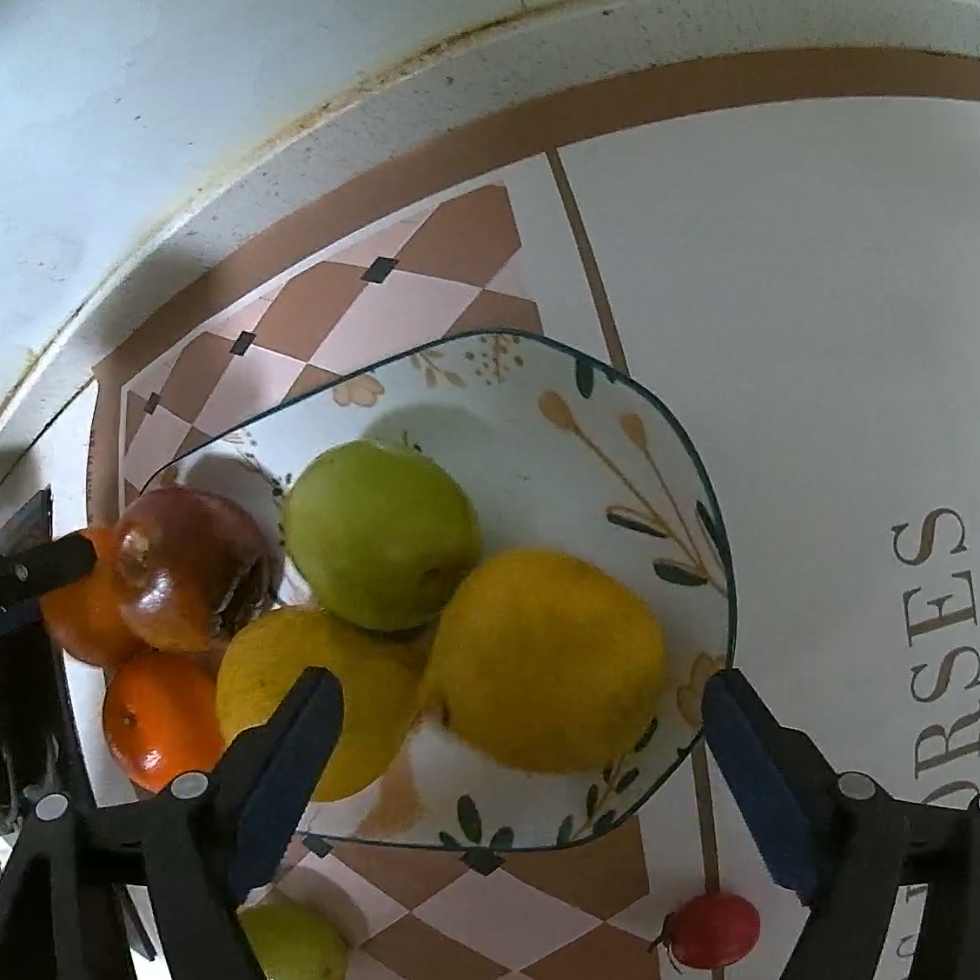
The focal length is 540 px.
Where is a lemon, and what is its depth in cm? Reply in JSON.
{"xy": [546, 668], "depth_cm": 11.1}
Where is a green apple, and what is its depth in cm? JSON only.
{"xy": [381, 531], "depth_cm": 13.5}
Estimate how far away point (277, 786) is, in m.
0.07
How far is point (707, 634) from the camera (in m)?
0.13
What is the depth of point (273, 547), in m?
0.20
